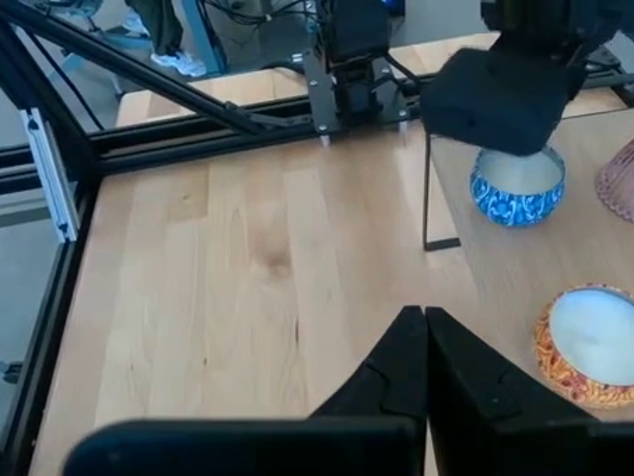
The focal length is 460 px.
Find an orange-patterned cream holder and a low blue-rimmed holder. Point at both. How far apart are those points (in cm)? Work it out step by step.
Orange-patterned cream holder: at (599, 333), depth ≈ 23.1 cm
Low blue-rimmed holder: at (515, 182), depth ≈ 28.8 cm
Difference in the image plane ≈ 8.9 cm
Depth difference = 28.8 - 23.1 = 5.7 cm
Straight-line distance = sqrt(difference in the image plane^2 + depth difference^2) = sqrt(8.9^2 + 5.7^2) = 10.6 cm
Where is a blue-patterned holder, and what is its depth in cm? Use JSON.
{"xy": [515, 210], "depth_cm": 29.5}
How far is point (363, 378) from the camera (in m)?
0.070
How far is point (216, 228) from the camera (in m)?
0.525
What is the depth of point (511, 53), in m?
0.218
